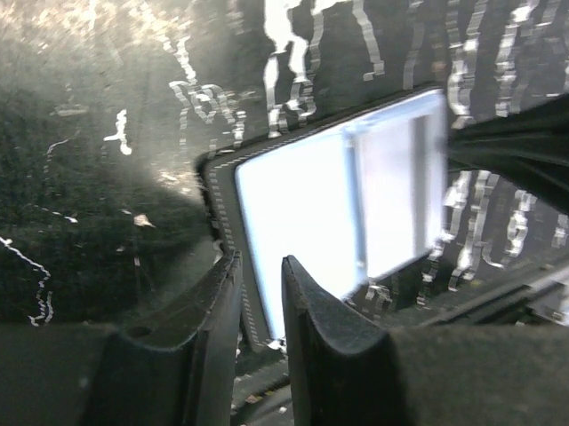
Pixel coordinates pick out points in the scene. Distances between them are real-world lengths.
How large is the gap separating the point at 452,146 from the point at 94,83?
183 mm

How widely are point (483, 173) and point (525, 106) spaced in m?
0.064

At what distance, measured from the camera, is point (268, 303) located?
190 millimetres

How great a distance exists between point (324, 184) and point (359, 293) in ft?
0.287

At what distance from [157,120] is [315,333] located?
0.106 meters

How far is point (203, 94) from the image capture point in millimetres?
152

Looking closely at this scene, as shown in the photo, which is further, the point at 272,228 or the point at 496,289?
the point at 496,289

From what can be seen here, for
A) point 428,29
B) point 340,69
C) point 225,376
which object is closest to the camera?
point 225,376

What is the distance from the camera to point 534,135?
17.8cm

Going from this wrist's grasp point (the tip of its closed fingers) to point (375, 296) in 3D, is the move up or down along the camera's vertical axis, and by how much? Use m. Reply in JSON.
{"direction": "down", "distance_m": 0.035}

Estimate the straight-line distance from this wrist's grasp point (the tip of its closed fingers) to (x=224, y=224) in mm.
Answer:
29

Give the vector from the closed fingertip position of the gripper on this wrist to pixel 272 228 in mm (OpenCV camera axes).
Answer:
(4, -12, 30)

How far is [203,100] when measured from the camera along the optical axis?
0.153m

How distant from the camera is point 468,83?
0.817 feet

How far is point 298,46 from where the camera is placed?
17.1 centimetres

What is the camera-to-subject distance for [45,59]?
119 mm

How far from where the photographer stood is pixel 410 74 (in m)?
0.216

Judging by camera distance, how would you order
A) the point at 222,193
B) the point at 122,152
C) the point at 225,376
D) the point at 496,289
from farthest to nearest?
the point at 496,289
the point at 222,193
the point at 122,152
the point at 225,376

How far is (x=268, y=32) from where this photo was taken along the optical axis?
161 millimetres

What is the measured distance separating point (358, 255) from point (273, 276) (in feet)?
0.181

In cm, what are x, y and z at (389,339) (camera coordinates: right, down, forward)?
(1.1, 1.3, 4.0)

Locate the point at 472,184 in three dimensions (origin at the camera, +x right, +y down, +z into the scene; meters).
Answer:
(0.135, -0.021, 0.282)

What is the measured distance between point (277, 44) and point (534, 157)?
0.126 metres

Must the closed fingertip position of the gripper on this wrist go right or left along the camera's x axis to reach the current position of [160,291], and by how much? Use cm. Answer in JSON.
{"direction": "left", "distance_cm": 4.4}

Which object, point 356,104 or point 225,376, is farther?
point 356,104

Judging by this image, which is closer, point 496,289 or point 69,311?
point 69,311

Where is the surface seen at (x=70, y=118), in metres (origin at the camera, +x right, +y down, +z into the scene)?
(-0.073, -0.032, 0.128)
